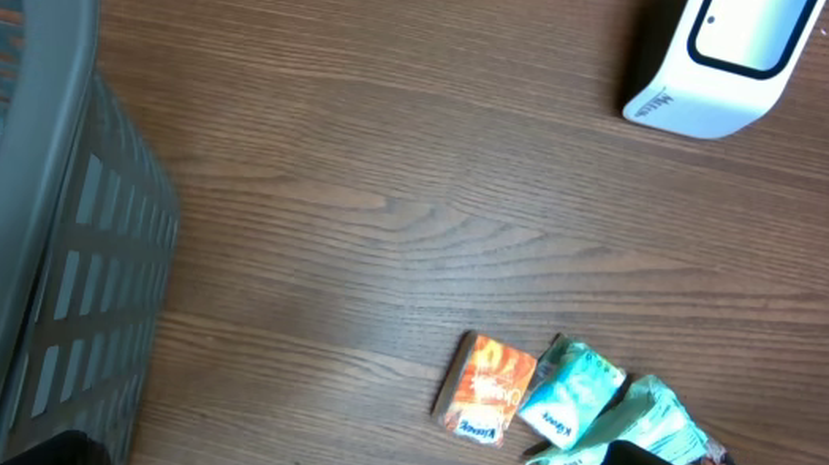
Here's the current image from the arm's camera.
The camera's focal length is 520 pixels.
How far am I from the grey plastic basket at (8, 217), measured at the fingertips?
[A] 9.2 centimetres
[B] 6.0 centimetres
A
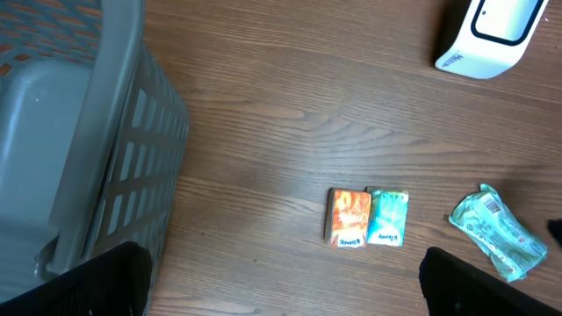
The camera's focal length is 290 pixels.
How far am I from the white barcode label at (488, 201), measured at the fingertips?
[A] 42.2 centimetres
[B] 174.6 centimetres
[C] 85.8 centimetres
A
